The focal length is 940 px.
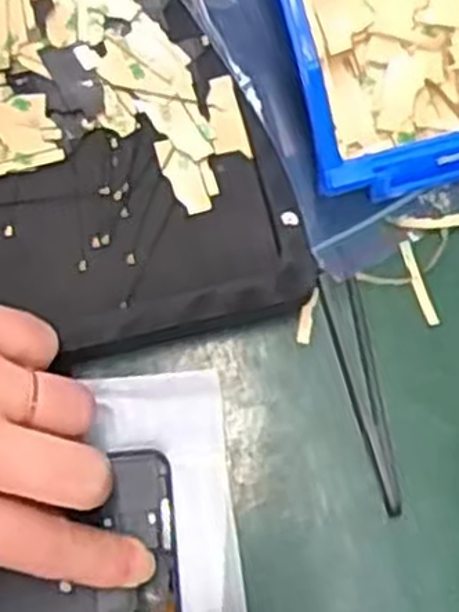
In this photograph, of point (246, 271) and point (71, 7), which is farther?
point (71, 7)

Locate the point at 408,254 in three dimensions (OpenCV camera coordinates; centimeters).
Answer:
(6.3, -1.9, 34.0)

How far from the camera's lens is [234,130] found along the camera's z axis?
345 millimetres

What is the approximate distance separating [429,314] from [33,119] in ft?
0.521

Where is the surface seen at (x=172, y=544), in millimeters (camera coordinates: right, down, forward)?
(-19, 75, 316)

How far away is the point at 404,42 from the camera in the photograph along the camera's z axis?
335 mm

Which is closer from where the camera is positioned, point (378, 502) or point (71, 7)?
point (378, 502)

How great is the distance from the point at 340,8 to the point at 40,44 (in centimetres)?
11.4

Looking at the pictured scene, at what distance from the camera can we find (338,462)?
0.326 m

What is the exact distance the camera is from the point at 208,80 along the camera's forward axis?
13.78 inches

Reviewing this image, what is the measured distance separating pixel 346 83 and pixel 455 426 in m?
0.124

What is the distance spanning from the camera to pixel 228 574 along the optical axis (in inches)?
12.52

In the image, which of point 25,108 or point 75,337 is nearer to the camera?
point 75,337

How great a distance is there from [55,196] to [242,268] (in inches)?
2.94

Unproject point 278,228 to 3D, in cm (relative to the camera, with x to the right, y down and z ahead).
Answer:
(1.7, -2.7, 32.3)

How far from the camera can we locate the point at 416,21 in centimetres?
33.5

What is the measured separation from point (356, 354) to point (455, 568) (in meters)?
0.072

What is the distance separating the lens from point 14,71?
1.149ft

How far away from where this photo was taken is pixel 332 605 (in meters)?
0.316

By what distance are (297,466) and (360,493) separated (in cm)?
2.2

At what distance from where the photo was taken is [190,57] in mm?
354
